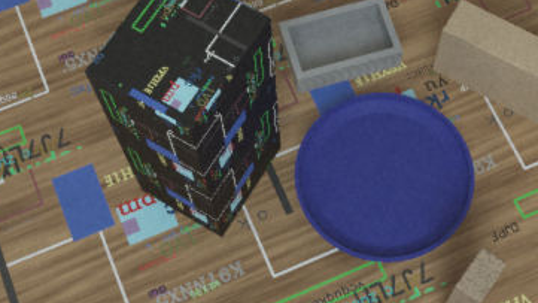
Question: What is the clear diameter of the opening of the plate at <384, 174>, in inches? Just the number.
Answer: 5.2

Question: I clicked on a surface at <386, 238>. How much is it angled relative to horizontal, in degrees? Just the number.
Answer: 0

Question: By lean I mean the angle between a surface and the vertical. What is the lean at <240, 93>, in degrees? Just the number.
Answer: 0

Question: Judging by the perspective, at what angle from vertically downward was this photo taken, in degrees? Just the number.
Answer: 22

